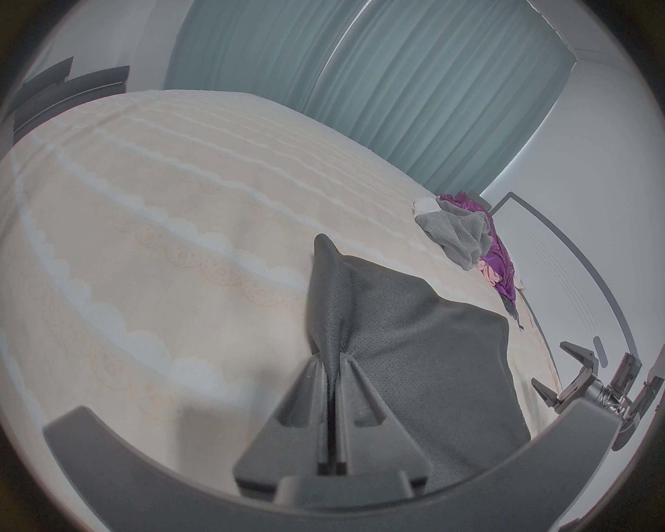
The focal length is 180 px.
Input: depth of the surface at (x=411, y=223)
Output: Somewhere near 346 mm.
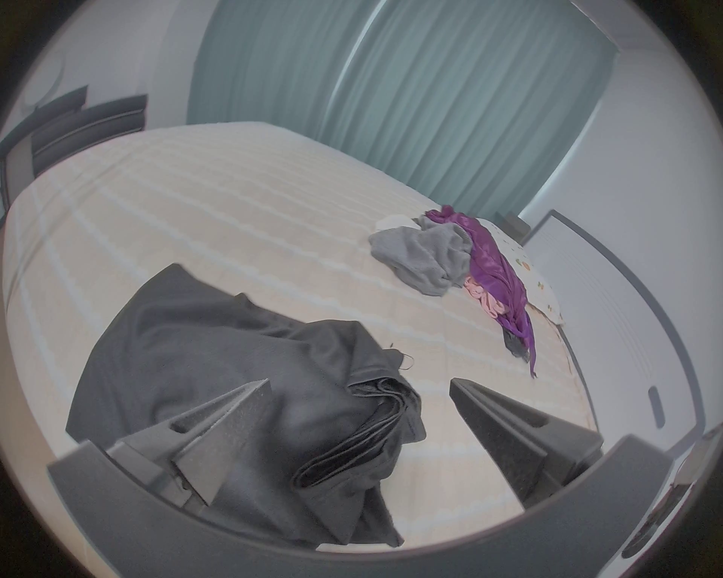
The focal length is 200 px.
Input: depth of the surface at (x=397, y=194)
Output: Somewhere near 792 mm.
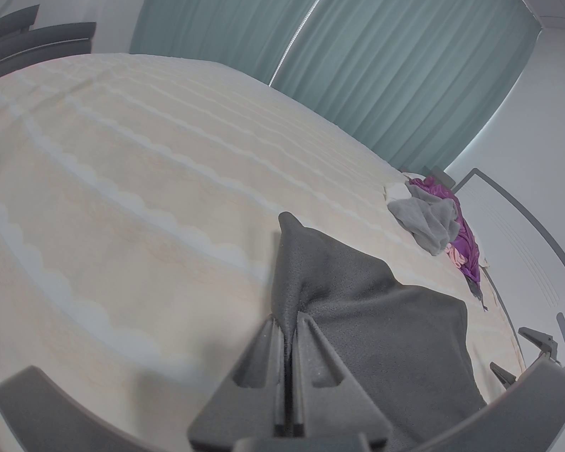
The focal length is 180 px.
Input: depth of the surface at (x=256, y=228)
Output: Somewhere near 158 mm.
